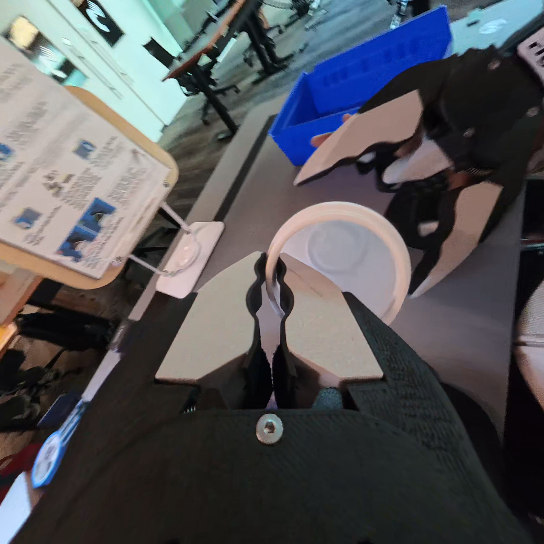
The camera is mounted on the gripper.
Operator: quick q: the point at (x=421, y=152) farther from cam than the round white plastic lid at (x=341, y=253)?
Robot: yes
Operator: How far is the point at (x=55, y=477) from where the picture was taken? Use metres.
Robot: 0.046
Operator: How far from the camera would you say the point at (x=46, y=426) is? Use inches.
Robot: 18.4
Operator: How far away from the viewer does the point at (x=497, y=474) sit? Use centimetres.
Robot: 19.0
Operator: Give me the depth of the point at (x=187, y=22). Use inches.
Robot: 158.8
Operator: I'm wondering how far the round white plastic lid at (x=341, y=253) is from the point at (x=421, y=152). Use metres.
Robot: 0.122
